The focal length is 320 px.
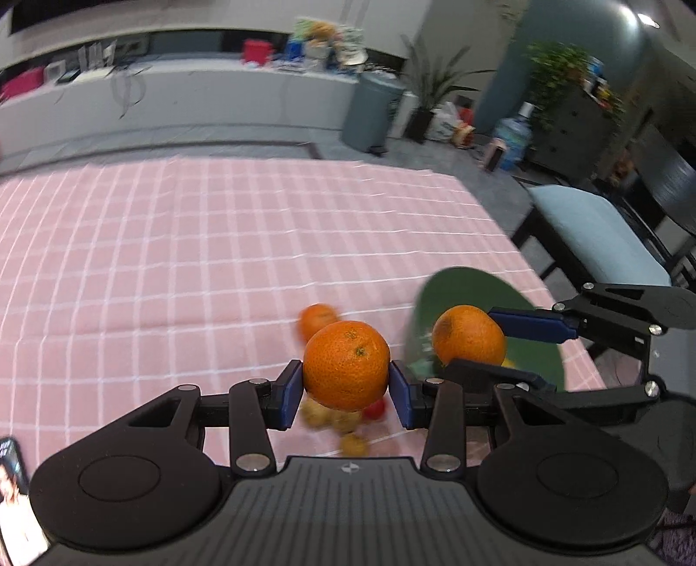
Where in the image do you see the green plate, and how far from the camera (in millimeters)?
[460, 287], 354 millimeters

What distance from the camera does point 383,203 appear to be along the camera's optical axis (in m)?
0.53

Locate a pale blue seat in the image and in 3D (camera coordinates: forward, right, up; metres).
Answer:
(596,235), at (0.558, 0.547, 0.123)

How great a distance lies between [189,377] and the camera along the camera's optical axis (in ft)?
0.85

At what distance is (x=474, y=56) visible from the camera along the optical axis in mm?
1677

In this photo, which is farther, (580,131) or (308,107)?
(580,131)

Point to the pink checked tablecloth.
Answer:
(173, 261)

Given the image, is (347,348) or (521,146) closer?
(347,348)

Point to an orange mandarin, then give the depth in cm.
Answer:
(346,365), 13.8 cm

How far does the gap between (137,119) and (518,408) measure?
68.82 inches

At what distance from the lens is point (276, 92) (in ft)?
4.47

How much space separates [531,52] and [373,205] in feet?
7.86

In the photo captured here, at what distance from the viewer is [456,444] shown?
0.07 meters

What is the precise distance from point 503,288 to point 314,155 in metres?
1.28

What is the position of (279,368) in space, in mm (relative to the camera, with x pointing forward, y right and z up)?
(294, -67, -72)

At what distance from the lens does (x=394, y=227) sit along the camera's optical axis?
1.605 feet

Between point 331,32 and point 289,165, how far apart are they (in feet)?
4.59

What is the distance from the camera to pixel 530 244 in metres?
1.49

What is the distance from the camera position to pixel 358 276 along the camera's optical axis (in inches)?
15.72

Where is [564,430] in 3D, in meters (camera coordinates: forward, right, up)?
(0.061, 0.053, -0.034)

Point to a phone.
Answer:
(15, 500)

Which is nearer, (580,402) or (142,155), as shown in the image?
(580,402)
